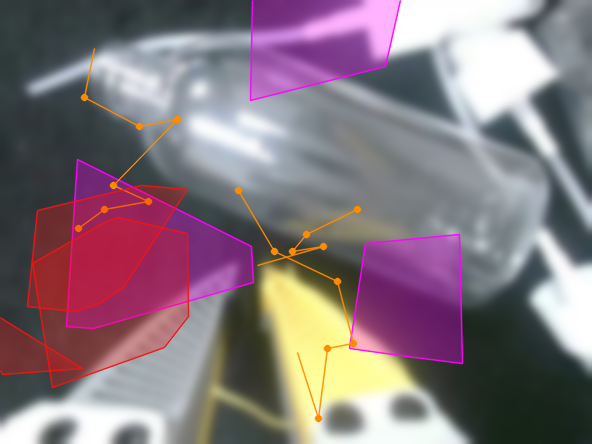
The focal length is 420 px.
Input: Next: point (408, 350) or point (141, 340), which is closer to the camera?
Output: Point (141, 340), by the look of it.
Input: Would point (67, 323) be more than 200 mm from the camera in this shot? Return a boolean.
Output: false
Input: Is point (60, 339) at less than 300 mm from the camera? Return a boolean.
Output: true
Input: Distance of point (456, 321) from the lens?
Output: Depth: 152 mm.
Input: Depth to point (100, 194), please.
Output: That's 169 mm.
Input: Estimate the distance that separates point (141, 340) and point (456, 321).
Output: I'd say 107 mm.
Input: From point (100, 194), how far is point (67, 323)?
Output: 52 mm or so.
